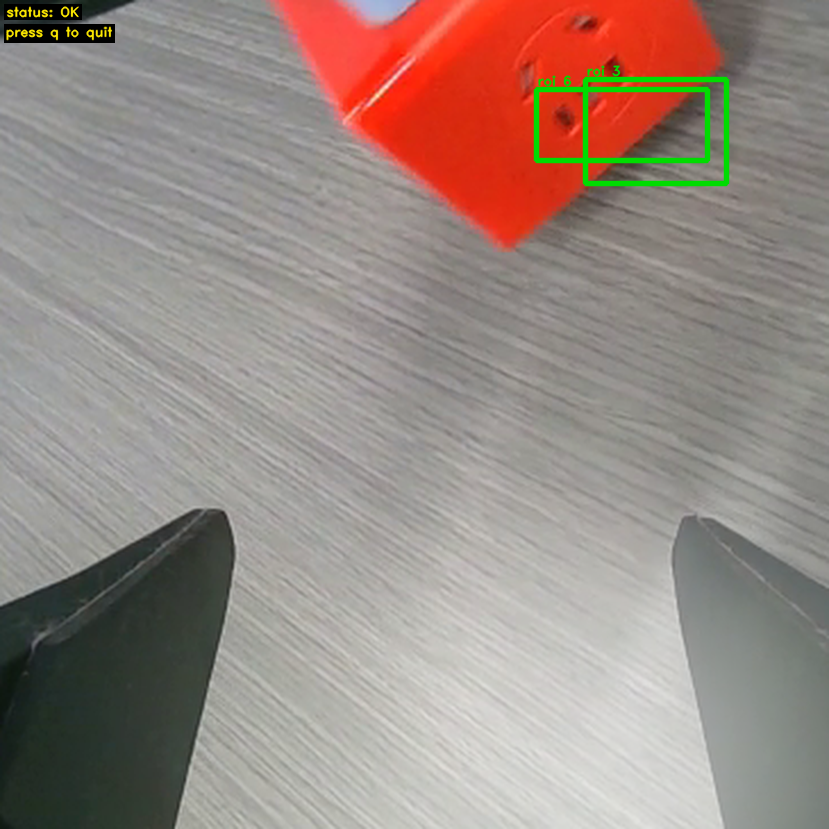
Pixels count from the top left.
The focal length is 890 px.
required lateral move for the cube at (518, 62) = right
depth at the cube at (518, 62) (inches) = 6.0
